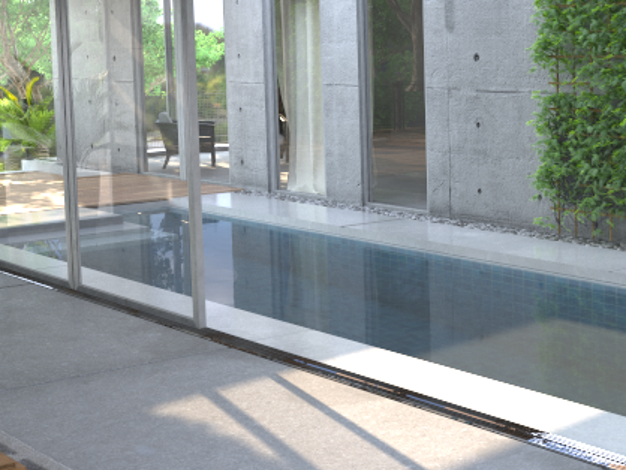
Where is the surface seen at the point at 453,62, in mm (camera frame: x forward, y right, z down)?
(12402, 1318, -1631)

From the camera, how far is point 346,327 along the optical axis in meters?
8.52

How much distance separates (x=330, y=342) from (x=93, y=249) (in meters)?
2.38

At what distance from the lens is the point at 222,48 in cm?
1604

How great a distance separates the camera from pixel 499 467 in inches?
215

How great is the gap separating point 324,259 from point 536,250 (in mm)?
1772

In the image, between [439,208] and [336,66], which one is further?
[336,66]

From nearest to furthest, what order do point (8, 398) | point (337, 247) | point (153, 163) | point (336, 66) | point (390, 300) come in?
1. point (8, 398)
2. point (153, 163)
3. point (390, 300)
4. point (337, 247)
5. point (336, 66)

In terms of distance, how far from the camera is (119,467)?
18.8 ft

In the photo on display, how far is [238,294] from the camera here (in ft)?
32.1

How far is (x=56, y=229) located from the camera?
10.0m

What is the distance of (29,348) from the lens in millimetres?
8048

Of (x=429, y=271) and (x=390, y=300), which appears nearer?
(x=390, y=300)

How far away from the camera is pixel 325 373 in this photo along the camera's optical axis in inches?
279

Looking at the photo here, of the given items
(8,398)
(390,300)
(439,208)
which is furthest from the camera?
(439,208)

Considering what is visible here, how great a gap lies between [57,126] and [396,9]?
4517 millimetres

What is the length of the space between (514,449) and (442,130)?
7.22 meters

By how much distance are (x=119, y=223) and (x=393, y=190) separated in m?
4.89

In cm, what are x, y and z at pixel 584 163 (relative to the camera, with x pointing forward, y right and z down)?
(1070, 222, -58)

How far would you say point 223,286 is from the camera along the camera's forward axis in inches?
397

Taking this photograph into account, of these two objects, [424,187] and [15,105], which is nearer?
[15,105]

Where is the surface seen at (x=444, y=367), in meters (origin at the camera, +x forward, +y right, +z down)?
(7.15, 0.71, 0.71)

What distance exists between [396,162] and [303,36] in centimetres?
208
